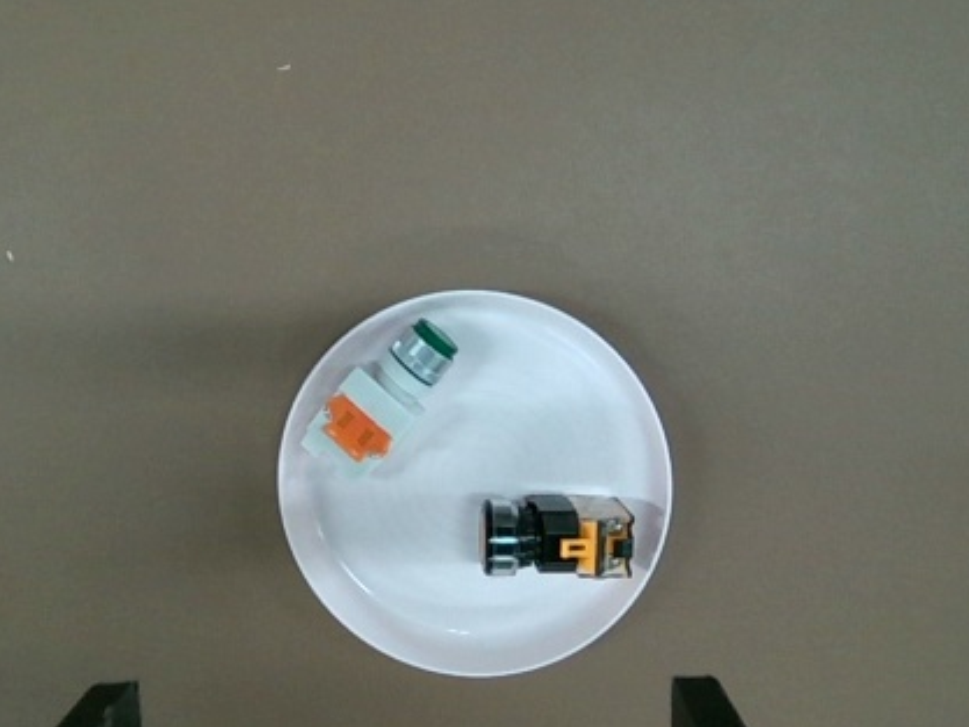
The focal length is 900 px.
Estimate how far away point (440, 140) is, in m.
0.421
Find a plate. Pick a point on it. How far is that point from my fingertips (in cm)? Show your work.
Where the fingertips would meet: pixel (406, 695), depth ≈ 16.4 cm
Plate: pixel (540, 409), depth ≈ 43.0 cm
Forward = object depth − fingertip depth = 43.0 − 16.4 = 26.6 cm
Right of the fingertips ≈ 4.6 cm
Down from the fingertips ≈ -4.0 cm
Straight-line distance = √(forward² + right² + down²) = √(26.6² + 4.6² + (-4.0)²) = 27.3 cm
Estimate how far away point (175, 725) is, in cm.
46.6
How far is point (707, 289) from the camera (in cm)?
41.7
